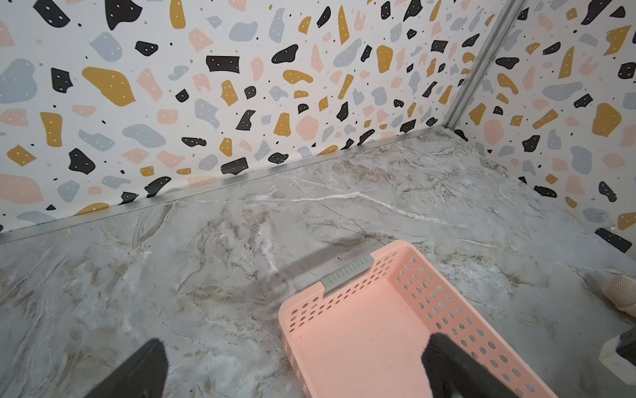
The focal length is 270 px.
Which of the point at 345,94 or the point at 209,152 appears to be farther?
the point at 345,94

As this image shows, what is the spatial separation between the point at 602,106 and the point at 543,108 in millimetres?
95

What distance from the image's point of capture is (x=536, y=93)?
679 mm

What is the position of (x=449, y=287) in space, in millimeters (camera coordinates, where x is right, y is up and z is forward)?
(161, -103, 344)

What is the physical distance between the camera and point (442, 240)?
50.8cm

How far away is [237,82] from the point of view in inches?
17.15

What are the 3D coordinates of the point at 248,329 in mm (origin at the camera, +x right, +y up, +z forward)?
(-93, -160, 341)

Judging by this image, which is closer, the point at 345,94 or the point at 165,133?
the point at 165,133

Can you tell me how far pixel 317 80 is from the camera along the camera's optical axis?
0.52 metres

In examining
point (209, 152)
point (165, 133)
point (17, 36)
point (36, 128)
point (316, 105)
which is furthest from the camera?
point (316, 105)

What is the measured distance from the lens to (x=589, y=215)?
2.141ft

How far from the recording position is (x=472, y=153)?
2.389 feet

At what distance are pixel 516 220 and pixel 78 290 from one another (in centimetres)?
77.3

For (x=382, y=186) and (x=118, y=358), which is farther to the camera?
(x=382, y=186)

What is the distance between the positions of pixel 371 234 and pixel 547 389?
270mm

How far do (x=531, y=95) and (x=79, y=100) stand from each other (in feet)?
2.98

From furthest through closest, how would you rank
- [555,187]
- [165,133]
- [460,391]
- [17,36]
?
[555,187], [165,133], [17,36], [460,391]

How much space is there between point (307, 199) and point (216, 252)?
193 millimetres

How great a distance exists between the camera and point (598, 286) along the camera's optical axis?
50.2cm

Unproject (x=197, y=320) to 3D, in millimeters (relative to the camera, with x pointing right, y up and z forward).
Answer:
(-161, -150, 336)

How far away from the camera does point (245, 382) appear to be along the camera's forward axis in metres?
0.30

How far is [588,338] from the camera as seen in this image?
0.43m

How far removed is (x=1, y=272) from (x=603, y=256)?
3.286 ft
